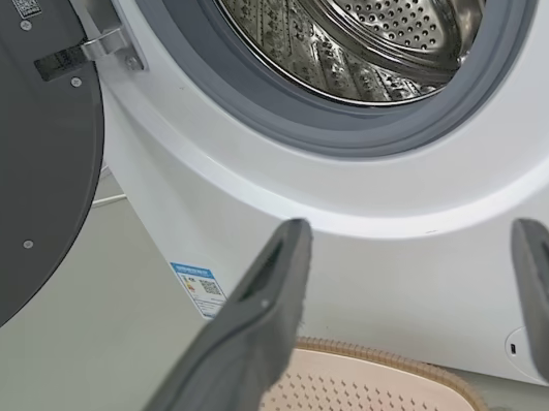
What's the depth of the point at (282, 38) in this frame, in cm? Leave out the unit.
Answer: 73.8
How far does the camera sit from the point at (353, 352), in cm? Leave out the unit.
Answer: 50.0
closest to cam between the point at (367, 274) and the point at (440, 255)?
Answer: point at (440, 255)
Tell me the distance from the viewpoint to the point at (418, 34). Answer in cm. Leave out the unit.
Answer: 74.3
